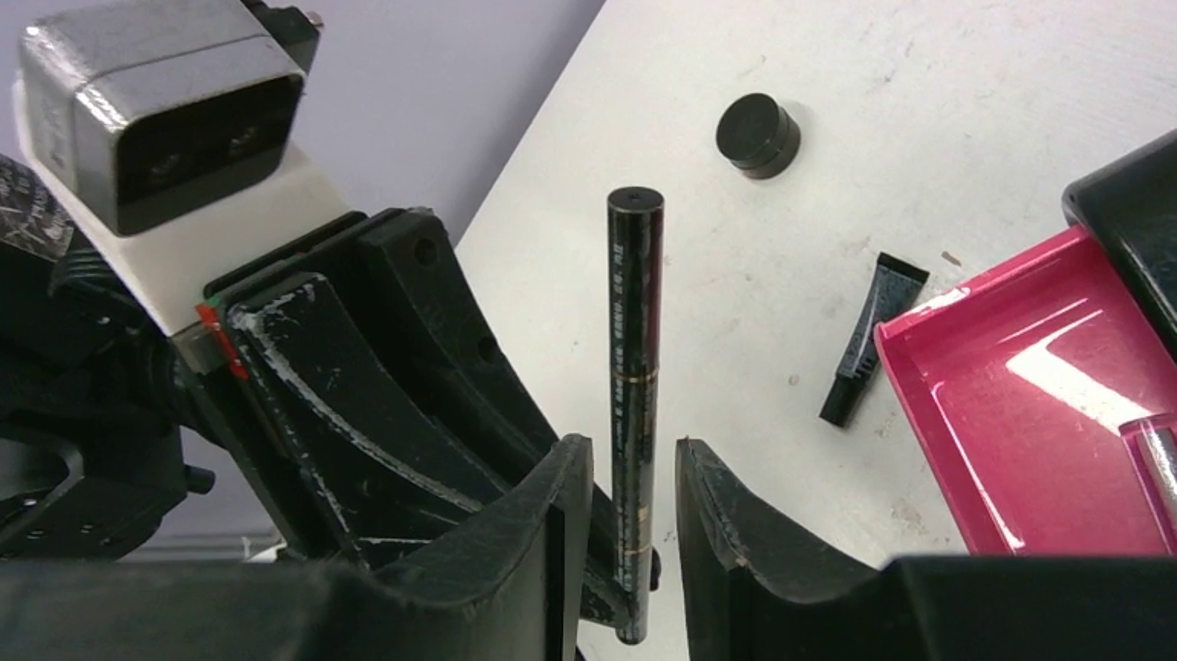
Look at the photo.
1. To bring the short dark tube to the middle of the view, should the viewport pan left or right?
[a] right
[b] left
a
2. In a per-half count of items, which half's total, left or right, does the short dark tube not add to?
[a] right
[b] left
b
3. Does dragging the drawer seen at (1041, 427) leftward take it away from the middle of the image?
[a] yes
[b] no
b
